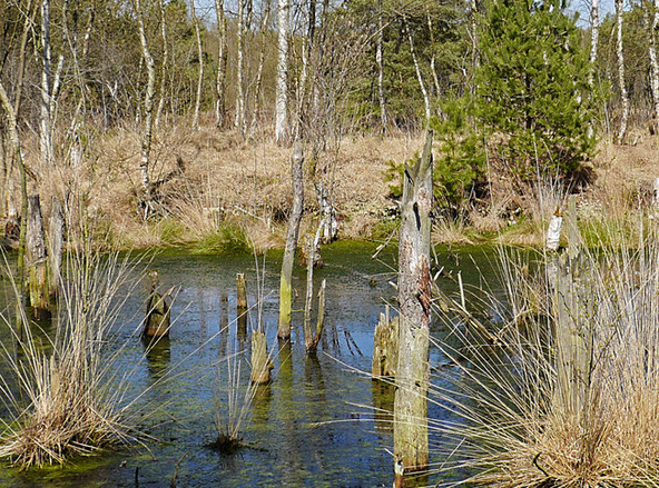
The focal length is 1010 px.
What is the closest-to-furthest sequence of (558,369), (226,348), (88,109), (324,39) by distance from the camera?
(558,369), (226,348), (324,39), (88,109)

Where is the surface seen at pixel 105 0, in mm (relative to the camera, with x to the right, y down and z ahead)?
(-5119, -5626, 23379)

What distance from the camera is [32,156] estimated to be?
17255 mm

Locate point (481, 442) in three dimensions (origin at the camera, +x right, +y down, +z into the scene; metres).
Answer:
(0.94, 1.21, 6.19)

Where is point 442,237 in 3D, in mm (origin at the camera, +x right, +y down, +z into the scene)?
(1701, -110, 14984)

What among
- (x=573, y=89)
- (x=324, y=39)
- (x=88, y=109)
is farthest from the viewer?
(x=88, y=109)

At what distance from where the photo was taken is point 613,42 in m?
26.8

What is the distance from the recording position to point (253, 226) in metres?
15.6

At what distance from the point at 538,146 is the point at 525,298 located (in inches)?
372

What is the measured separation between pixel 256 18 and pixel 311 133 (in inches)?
839

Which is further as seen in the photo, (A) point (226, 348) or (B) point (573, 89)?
(B) point (573, 89)

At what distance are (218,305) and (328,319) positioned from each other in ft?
4.88

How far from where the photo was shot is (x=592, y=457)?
5554 mm

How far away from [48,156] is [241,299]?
7.35ft

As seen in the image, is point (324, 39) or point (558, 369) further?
point (324, 39)

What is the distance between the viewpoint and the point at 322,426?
708 centimetres

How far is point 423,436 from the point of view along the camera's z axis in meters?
5.62

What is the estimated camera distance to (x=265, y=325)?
33.4ft

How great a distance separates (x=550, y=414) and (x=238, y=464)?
2027 mm

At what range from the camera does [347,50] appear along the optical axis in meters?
12.1

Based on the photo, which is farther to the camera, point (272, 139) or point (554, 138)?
point (272, 139)

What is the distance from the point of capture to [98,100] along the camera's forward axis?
2102cm

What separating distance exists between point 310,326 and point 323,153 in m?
6.24
